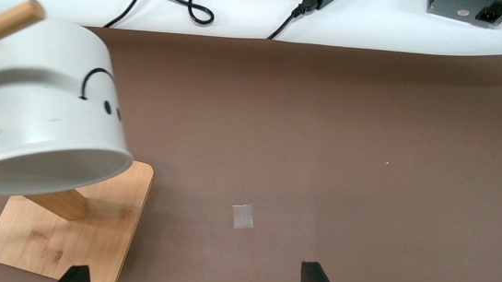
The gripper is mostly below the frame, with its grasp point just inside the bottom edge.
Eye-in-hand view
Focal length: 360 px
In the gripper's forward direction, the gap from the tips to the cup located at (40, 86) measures 0.03m.
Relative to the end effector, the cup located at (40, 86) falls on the left.
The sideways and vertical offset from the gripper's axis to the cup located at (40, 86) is 0.09m left and 0.09m up.
